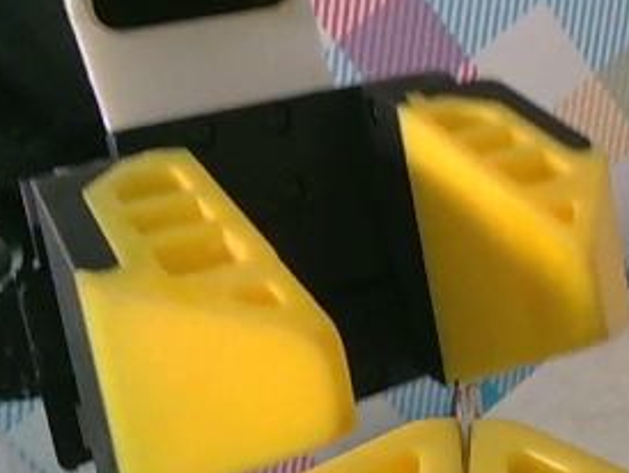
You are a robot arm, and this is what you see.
What's the camera depth reading for the surface at x=549, y=269? Round it. Don't use digits.
Answer:
Fourteen centimetres.
Estimate how far the surface at x=317, y=143 lies from the surface at x=253, y=235 in the physical scene. Round it. Don't use digits.
Answer:
Six centimetres.
Depth of the surface at x=17, y=72 from the viewer? Round it. Don't use digits.
Answer:
Twenty-four centimetres.
Less than 30 centimetres from the camera: is that where the surface at x=193, y=127 is? True or false?
Answer:
True.
How far is the surface at x=322, y=389 from me, looking through this camera? Round it. Don't use digits.
Answer:
Eleven centimetres.
